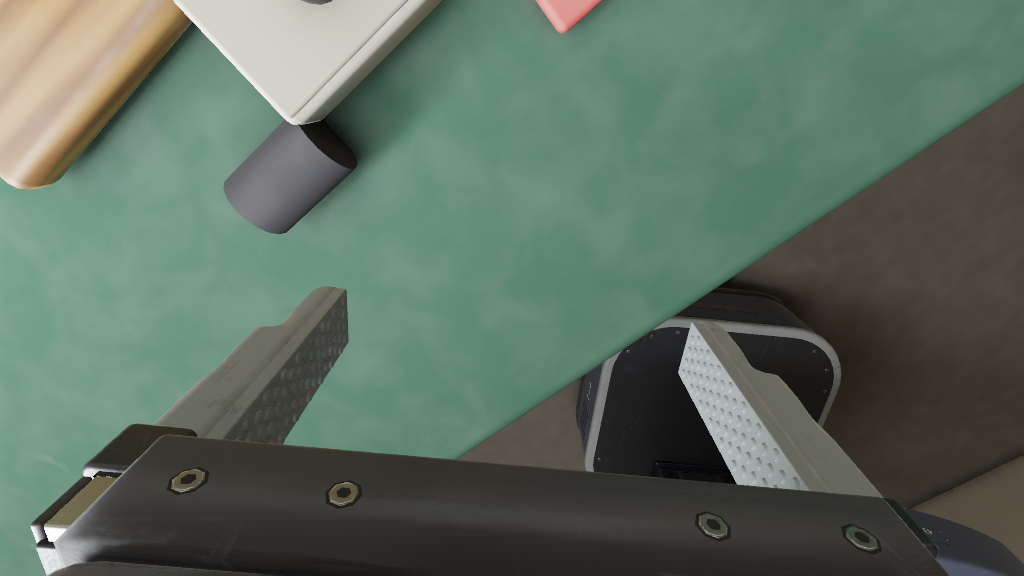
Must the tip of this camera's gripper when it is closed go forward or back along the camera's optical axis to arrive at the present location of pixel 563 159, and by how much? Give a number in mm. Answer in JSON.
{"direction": "forward", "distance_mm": 182}

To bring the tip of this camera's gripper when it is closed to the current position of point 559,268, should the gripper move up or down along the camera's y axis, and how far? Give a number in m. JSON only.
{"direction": "up", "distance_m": 0.029}

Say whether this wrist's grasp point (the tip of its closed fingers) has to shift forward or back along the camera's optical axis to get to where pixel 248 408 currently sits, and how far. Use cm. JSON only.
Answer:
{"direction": "back", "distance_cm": 6.2}

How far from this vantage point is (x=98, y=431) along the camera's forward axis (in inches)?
17.51

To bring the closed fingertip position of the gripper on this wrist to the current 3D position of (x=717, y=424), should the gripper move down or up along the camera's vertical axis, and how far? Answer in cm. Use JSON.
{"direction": "down", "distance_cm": 2.3}

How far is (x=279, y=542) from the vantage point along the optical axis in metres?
0.059

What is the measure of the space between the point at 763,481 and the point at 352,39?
0.284 metres

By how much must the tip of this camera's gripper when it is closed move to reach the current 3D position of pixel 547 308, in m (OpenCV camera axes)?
(0.026, 0.002, 0.227)

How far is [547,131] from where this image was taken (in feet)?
1.110

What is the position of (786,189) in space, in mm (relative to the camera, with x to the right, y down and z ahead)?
(195, -70, 351)

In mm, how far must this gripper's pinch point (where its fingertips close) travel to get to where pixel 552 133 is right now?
214

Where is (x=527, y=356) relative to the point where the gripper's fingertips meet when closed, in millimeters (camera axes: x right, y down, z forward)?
(11, 42, 245)

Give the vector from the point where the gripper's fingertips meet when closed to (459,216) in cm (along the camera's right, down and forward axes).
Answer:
(-4.0, -6.7, 19.9)

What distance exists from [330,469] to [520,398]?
1.187 feet

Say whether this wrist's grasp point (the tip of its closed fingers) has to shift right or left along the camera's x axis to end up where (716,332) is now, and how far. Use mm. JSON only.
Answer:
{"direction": "right", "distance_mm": 61}

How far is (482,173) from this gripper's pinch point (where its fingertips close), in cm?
21.1

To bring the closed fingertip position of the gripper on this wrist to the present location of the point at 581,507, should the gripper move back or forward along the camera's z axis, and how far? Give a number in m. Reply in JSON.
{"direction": "back", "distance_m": 0.095}

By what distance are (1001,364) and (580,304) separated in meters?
1.474

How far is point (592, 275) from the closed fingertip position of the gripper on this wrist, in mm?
225

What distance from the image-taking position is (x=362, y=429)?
439 millimetres
